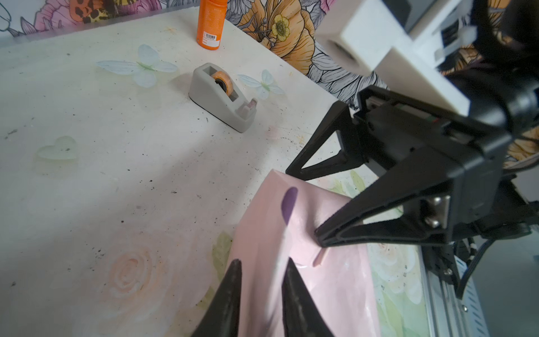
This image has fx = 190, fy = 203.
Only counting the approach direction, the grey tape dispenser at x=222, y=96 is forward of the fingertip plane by 26 centimetres.
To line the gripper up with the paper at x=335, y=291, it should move 5 centimetres right and 3 centimetres down.
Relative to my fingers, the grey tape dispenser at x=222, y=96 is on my left.
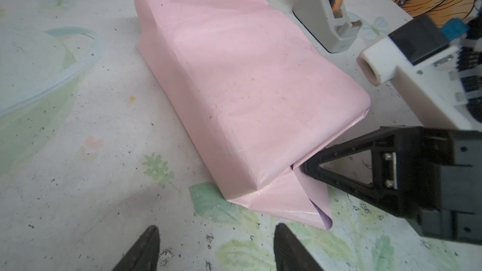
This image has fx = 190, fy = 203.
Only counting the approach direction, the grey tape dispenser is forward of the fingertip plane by 29 centimetres.
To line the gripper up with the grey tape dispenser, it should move 18 centimetres right and 10 centimetres up.
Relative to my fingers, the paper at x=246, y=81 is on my right.
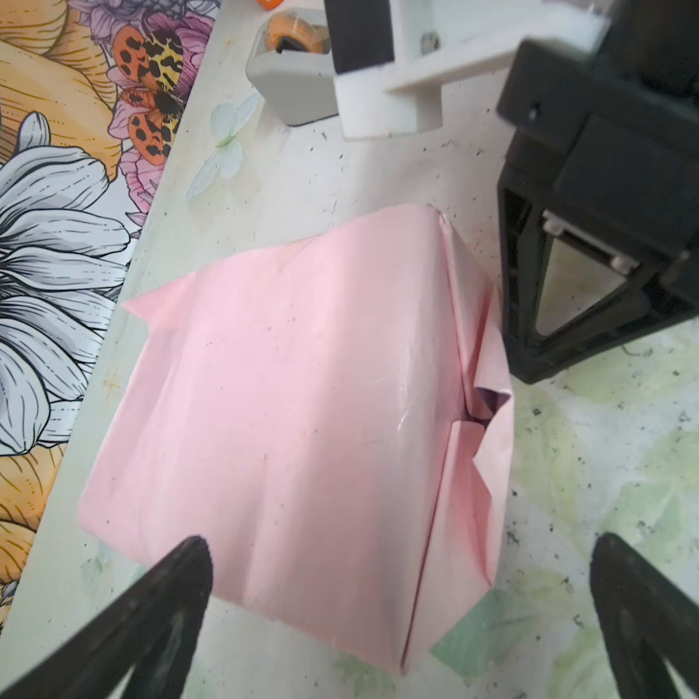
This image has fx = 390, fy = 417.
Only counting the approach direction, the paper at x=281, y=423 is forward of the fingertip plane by 6 centimetres.
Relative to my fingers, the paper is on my left.
